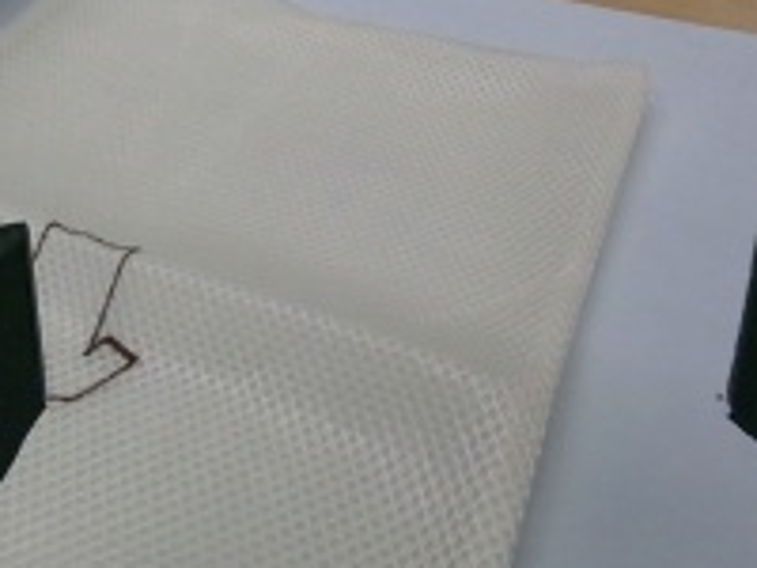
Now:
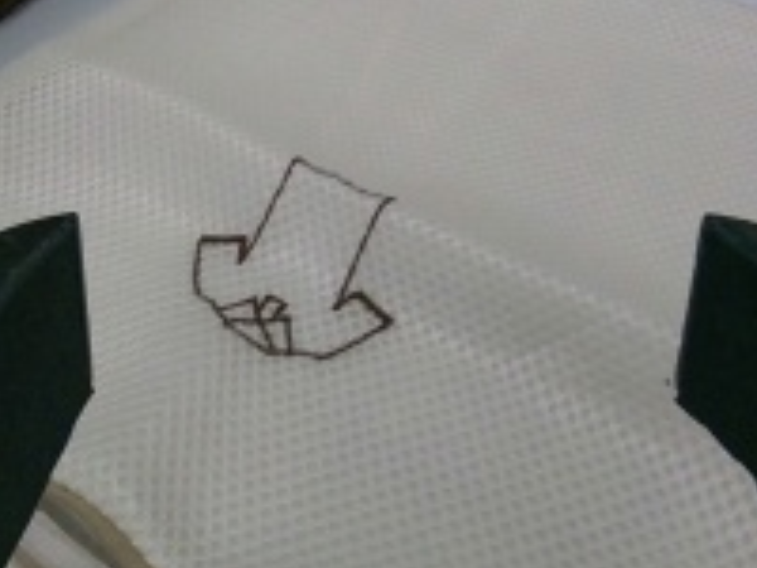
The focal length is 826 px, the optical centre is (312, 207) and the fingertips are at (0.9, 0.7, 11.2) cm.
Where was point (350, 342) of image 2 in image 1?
[96, 383]
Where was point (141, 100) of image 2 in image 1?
out of view
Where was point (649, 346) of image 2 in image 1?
[369, 357]
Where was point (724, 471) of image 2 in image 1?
[432, 457]
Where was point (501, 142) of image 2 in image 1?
[250, 188]
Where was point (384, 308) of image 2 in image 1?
[130, 348]
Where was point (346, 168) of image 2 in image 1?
[100, 227]
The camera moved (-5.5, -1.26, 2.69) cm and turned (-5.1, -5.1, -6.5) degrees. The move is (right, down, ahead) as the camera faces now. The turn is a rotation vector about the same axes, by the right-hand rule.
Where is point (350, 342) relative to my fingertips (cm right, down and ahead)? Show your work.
In image 1: (96, 383)
Lens distortion: small
Without the rotation = (96, 383) rotated by (5.1, 5.1, 6.5) degrees = (161, 284)
Shift in x = 161 - 350 = -189 px
Pixels from centre = 161 - 312 = -151 px
Depth = (focal length × move right - pixels from centre × move ahead) / shift = (826 × (-5.5) - (-151) × 2.69) / (-189) = (-4543 - (-406.19)) / (-189) = -4136.81 / (-189) = 21.9 cm
Right of the camera = (x - centre x) × depth / focal length = (350 - 312) × 21.9 / 826 = 1.0 cm
Down from the camera = (y - centre y) × depth / focal length = (342 - 207) × 21.9 / 826 = 3.6 cm
Offset = (right, down, depth) - fingertips = (1.0, 3.6, 21.9) - (0.9, 0.7, 11.2) = (0.1, 2.9, 10.7) cm
Between the fingers? no
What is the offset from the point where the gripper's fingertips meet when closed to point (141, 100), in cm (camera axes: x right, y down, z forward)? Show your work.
In image 1: out of view, so can't triangulate
Depth by eye ≈ 27.1 cm
Right of the camera = (x - centre x) × depth / focal length = (141 - 312) × 27.1 / 826 = -5.6 cm
Down from the camera = (y - centre y) × depth / focal length = (100 - 207) × 27.1 / 826 = -3.5 cm
Offset = (right, down, depth) - fingertips = (-5.6, -3.5, 27.1) - (0.9, 0.7, 11.2) = (-6.5, -4.2, 15.9) cm
Between the fingers? no
